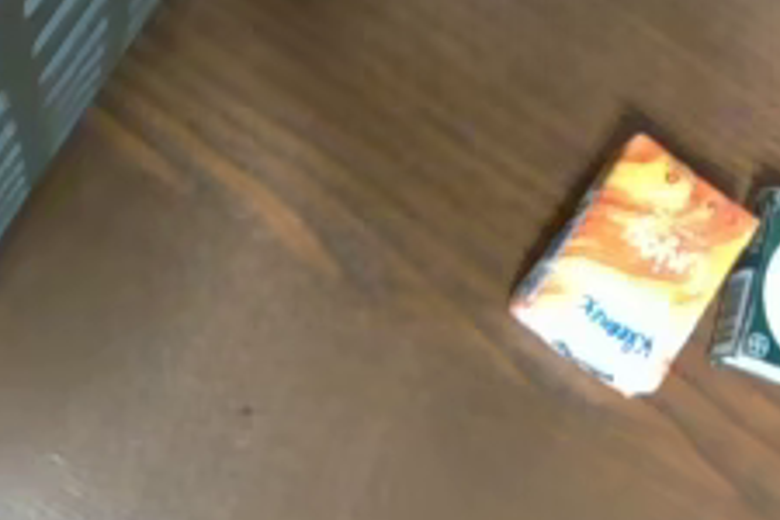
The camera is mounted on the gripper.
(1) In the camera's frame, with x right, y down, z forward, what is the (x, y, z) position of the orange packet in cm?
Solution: (8.1, -0.2, 36.9)
